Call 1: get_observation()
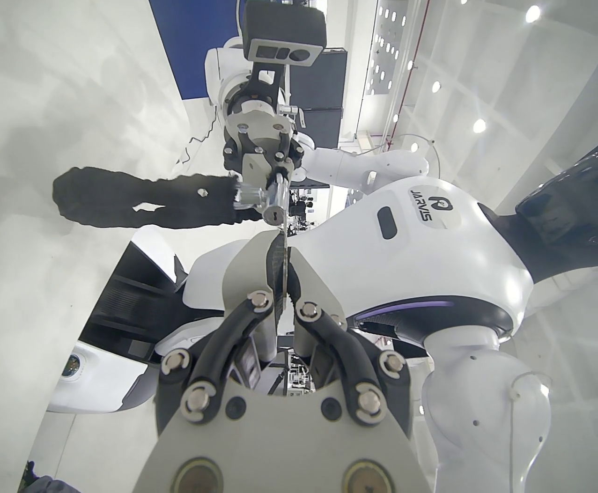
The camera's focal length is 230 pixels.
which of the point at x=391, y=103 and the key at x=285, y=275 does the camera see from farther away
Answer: point at x=391, y=103
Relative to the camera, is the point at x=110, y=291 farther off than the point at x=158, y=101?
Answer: Yep.
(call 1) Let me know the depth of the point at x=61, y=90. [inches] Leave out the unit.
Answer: 8.7
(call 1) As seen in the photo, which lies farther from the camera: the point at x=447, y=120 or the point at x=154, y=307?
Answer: point at x=447, y=120
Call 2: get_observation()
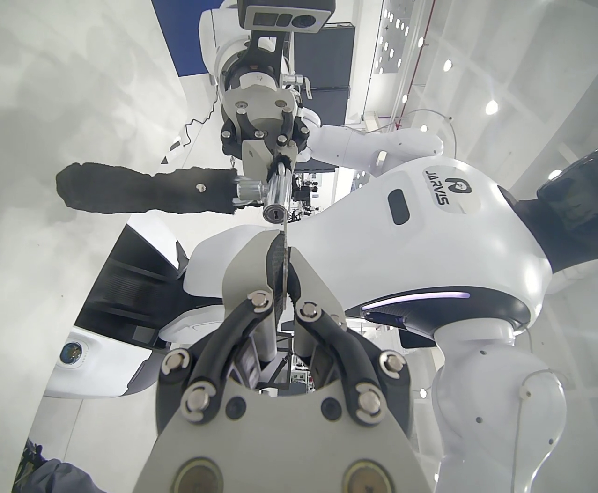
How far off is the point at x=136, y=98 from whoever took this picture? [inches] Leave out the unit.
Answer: 13.5
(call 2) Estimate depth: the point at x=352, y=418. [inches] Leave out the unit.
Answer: 2.2
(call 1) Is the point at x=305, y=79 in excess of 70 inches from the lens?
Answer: Yep.
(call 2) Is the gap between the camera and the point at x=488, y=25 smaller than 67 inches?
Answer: Nope.
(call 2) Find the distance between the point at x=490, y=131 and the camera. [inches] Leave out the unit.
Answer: 153.3
